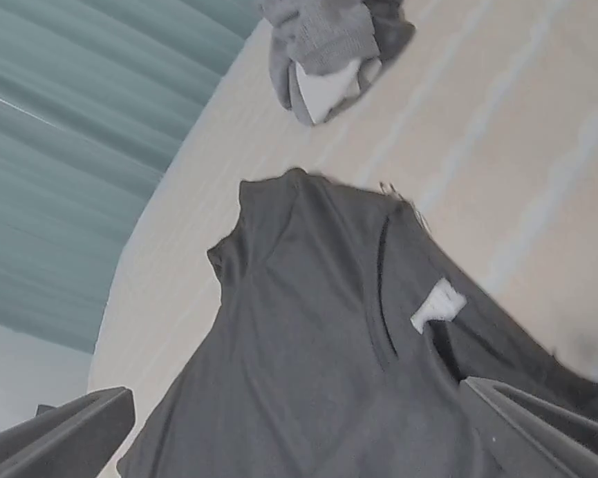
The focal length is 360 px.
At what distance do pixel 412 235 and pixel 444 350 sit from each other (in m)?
0.086

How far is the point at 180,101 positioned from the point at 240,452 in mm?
1537

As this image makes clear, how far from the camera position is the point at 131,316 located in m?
0.902

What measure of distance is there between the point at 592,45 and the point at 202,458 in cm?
48.2

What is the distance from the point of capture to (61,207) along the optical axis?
5.454ft

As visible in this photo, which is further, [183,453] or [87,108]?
[87,108]

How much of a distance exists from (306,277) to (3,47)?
1.762m

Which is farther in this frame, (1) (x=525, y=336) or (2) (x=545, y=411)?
(1) (x=525, y=336)

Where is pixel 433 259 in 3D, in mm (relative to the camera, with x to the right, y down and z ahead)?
(85, 14, 219)

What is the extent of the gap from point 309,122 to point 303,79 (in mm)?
53

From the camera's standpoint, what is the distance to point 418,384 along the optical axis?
0.183m

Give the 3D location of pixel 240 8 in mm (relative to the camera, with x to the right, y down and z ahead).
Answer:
(-248, -980, 1337)

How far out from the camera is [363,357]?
0.230 m

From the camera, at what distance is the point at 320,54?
0.329m

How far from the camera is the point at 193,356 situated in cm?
45.0

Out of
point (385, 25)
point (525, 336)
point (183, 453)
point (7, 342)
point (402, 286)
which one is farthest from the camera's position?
point (7, 342)

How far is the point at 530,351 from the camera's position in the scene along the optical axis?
0.492 feet

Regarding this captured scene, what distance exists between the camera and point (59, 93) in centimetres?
133.8

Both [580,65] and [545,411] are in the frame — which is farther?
[580,65]

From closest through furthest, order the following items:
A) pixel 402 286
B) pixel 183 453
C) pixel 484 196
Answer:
pixel 484 196, pixel 402 286, pixel 183 453

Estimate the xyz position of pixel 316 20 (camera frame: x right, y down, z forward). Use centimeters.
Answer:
(1.9, -21.4, 31.4)

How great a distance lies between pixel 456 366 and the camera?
0.568 ft

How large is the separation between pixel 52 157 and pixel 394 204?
180.9 centimetres
